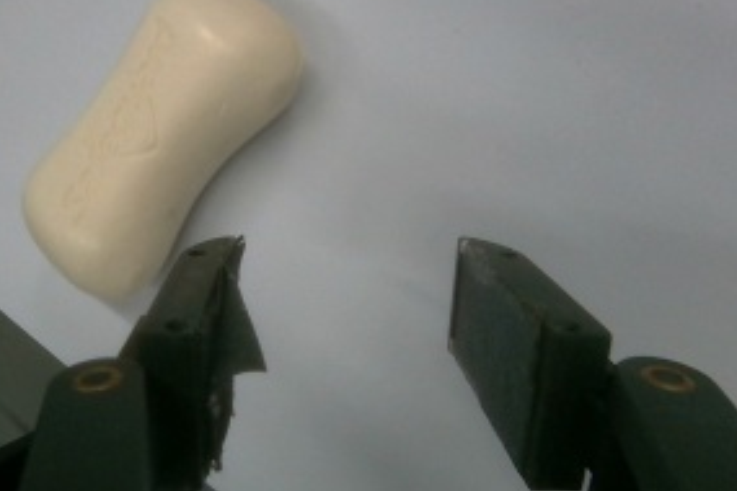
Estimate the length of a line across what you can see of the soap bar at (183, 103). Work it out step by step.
Real size ≈ 9.1 cm
Edges: (58, 265), (262, 2)
Size in the image = √((262 − 58)² + (265 − 2)²) = 333 px
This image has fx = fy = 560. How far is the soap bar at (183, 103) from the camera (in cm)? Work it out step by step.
Distance = focal length × real size ÷ size in the image = 560 × 9.1 ÷ 333 = 15.3 cm
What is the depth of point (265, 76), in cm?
14.9
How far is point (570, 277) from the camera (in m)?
0.131
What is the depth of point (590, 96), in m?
0.133
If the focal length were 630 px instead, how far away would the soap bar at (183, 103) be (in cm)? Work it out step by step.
Distance = focal length × real size ÷ size in the image = 630 × 9.1 ÷ 333 = 17.2 cm
